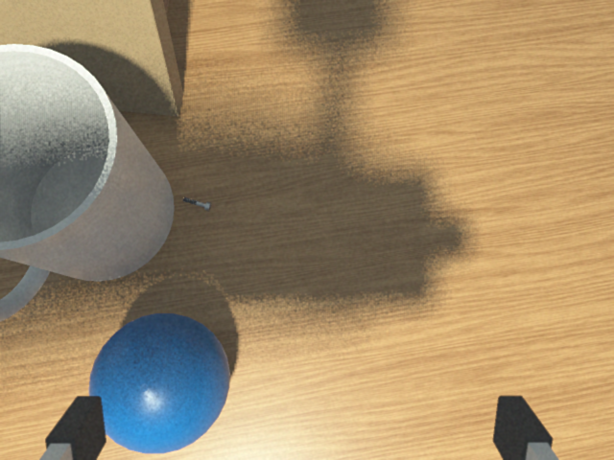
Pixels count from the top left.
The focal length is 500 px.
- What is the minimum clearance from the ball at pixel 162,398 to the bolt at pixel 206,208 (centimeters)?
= 6.7
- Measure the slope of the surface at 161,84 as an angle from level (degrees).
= 75
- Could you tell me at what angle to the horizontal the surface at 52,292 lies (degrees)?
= 0
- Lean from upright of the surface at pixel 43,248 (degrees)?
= 0
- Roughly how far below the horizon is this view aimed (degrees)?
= 78
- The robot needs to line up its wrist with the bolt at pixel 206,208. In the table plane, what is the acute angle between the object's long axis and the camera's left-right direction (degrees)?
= 17
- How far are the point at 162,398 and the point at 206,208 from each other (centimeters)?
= 11.8
